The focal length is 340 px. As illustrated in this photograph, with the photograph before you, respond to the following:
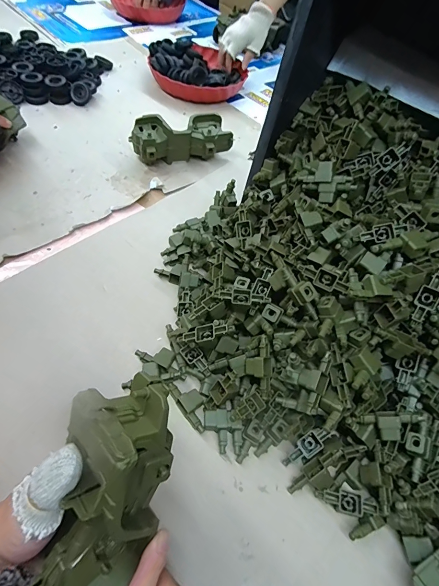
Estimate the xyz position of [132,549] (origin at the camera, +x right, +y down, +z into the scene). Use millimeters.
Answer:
(-64, 188, 247)

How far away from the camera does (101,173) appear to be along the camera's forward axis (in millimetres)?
622

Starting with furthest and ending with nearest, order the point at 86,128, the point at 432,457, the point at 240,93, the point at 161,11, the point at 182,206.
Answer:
the point at 161,11 → the point at 240,93 → the point at 86,128 → the point at 182,206 → the point at 432,457

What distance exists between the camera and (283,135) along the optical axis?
1.570 feet

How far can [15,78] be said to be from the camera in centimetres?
72.1

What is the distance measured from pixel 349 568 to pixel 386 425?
140 mm

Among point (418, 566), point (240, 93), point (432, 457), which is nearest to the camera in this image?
point (418, 566)

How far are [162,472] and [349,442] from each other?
234 millimetres

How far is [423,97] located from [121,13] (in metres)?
1.088

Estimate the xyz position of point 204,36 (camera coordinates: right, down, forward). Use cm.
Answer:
(-4.8, -81.8, 107.2)

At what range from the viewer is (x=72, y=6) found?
1075 mm

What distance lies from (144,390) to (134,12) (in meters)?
1.275

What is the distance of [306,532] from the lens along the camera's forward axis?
0.338 m

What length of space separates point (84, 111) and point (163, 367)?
64.0 cm

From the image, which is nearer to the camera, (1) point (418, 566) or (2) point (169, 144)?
(1) point (418, 566)

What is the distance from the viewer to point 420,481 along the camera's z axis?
1.120 feet

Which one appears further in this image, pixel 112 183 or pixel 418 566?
pixel 112 183

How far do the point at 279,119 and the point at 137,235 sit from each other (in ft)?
0.874

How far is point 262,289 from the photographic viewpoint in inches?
16.26

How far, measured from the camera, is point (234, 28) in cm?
82.4

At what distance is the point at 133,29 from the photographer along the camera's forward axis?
1.020 metres

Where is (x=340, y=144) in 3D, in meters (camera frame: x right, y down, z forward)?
(0.157, -0.194, 0.437)

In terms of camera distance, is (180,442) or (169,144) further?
(169,144)
